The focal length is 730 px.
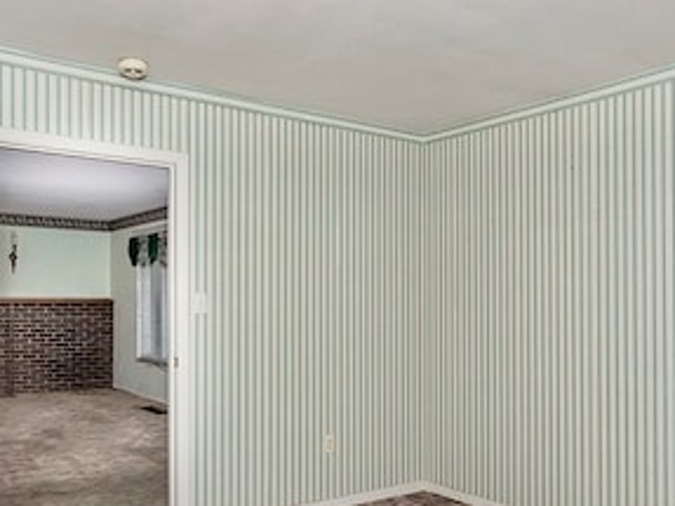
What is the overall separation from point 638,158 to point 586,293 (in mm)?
761

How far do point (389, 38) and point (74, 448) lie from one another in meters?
4.91

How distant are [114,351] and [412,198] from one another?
6957 mm

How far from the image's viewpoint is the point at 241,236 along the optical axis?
431cm

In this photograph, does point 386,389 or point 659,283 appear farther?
point 386,389

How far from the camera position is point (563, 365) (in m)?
4.06

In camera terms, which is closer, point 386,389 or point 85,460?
point 386,389

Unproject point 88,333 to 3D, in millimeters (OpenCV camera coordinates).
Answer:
(-3518, 1165, 10475)

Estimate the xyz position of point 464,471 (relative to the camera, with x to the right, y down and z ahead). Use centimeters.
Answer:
(84, 144, 464)

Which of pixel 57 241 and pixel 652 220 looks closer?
pixel 652 220

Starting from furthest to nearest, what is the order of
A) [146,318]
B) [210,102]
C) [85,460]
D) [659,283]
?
[146,318] → [85,460] → [210,102] → [659,283]

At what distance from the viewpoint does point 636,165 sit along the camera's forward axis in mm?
3740

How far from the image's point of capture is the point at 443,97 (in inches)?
165

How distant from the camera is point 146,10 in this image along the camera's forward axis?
308 cm

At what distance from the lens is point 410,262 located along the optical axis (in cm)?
501

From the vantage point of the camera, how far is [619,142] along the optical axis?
3.84 m

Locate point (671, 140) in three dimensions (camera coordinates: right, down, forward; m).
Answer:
(1.66, -0.55, 3.58)

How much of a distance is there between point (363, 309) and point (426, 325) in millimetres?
516

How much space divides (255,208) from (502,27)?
184 cm

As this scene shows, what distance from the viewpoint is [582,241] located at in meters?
4.01

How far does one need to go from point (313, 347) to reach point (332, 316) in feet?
0.77

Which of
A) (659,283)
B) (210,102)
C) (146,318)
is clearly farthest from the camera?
(146,318)

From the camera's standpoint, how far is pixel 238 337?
14.0ft
